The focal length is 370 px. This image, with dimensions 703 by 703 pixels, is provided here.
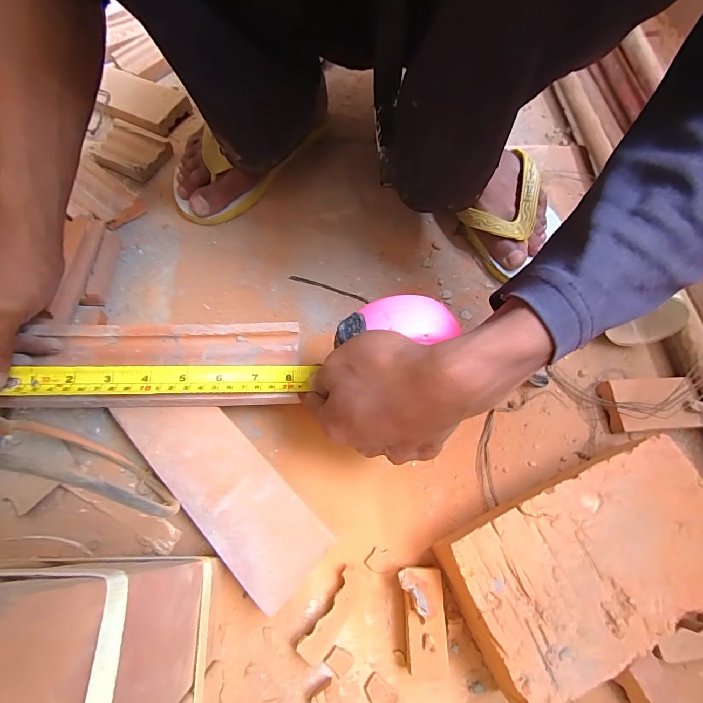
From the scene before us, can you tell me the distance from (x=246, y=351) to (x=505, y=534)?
224 millimetres

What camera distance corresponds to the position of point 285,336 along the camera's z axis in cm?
29.3

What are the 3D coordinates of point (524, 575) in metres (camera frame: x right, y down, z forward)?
(0.110, 0.143, 0.236)

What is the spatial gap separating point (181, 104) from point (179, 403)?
408 mm

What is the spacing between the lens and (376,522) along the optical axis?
0.290m

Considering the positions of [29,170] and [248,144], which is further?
[248,144]

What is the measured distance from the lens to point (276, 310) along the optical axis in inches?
14.54

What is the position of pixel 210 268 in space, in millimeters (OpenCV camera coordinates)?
(-146, -86, 386)

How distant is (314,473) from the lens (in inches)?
11.93

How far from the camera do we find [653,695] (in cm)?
23.3

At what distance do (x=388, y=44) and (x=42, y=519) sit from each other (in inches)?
18.34

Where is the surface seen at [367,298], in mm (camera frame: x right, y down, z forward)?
(16, -54, 378)

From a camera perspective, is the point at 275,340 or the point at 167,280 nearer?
the point at 275,340

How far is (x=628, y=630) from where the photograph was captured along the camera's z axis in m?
0.227

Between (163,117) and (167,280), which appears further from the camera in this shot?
(163,117)

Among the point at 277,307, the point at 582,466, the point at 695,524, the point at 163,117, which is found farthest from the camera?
the point at 163,117

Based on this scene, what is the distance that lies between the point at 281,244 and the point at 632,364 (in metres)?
0.370

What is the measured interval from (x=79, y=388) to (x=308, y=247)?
24.6 cm

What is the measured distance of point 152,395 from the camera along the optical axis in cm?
26.4

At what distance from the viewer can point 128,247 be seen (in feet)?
1.283

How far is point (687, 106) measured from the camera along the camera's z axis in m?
0.172

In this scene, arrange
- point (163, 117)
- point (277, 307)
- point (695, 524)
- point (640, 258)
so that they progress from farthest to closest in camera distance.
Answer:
1. point (163, 117)
2. point (277, 307)
3. point (695, 524)
4. point (640, 258)

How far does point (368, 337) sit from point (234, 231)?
0.918ft
